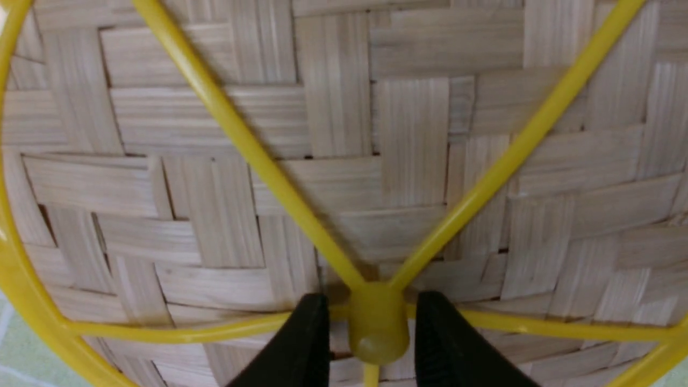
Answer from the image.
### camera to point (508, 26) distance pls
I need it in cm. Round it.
Its depth is about 10 centimetres.

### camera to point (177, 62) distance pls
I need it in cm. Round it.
Its depth is about 10 centimetres.

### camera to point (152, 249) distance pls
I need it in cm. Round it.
Its depth is about 12 centimetres.

